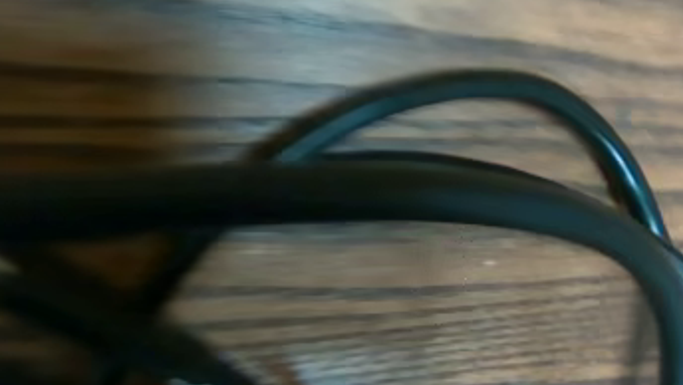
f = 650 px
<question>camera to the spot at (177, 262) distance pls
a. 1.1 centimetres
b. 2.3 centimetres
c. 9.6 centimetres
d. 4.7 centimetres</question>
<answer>c</answer>
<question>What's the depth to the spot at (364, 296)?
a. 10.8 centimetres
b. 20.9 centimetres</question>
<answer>a</answer>
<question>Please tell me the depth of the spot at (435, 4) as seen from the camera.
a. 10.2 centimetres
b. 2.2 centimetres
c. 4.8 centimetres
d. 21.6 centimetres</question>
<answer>a</answer>
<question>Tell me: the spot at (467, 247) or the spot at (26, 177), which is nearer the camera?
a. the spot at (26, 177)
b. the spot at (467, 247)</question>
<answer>a</answer>
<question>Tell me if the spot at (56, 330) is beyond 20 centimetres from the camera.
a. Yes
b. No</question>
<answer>b</answer>
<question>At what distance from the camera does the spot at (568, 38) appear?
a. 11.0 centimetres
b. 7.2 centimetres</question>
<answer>a</answer>
